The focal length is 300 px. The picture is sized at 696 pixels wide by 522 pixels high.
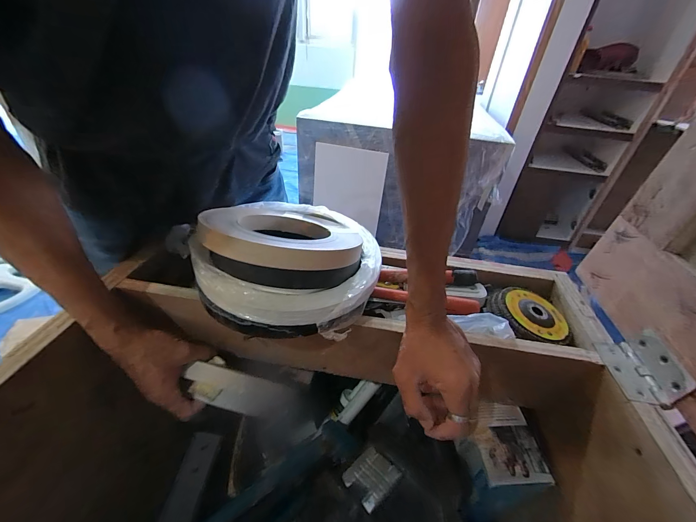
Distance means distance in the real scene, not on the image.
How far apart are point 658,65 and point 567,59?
52.9 centimetres

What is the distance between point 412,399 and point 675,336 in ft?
0.993

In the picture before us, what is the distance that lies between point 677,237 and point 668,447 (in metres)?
0.231

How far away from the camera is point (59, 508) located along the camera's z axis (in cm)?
34.3

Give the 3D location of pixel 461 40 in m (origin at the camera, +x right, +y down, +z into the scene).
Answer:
(0.089, -0.175, 0.236)

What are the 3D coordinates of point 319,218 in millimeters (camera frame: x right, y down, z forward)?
(-45, -66, 460)

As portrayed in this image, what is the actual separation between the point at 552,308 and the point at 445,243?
252 mm

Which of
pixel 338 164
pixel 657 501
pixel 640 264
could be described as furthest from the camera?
pixel 338 164

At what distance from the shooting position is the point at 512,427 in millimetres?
437

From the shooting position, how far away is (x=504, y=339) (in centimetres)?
36.4

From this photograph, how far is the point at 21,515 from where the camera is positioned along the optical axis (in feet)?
1.007

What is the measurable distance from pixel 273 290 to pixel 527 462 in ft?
1.359

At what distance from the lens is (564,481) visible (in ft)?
1.319

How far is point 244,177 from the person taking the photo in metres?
0.458

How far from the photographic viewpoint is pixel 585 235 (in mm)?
1748

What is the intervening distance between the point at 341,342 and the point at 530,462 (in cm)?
30.7

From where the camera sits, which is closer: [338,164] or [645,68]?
[338,164]

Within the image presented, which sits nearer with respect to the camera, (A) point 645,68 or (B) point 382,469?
(B) point 382,469

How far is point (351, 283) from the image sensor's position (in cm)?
34.9

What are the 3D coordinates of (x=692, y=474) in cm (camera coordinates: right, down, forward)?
(30.6, 19.0, 26.4)

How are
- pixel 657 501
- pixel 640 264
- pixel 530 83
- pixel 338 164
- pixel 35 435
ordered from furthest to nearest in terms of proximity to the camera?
pixel 530 83 > pixel 338 164 > pixel 640 264 > pixel 35 435 > pixel 657 501

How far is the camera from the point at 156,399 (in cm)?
34.9

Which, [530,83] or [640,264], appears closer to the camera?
[640,264]
